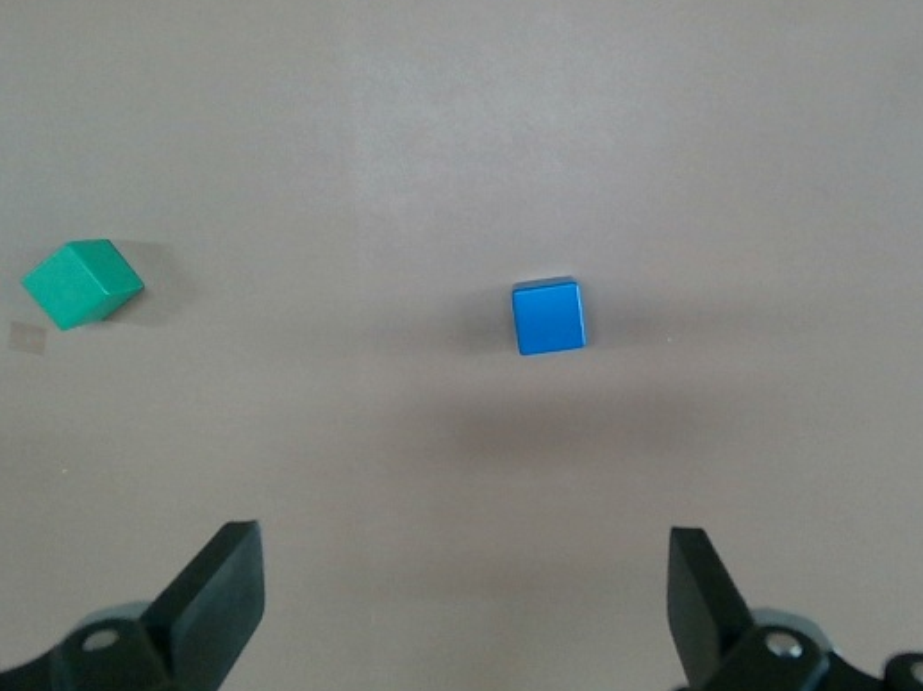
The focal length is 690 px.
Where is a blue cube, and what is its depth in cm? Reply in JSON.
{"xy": [548, 318], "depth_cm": 51.0}
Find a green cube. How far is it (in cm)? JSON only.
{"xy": [84, 283], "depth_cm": 50.5}
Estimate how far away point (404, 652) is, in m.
0.599
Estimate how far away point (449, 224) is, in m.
0.549
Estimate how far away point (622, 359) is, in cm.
56.2
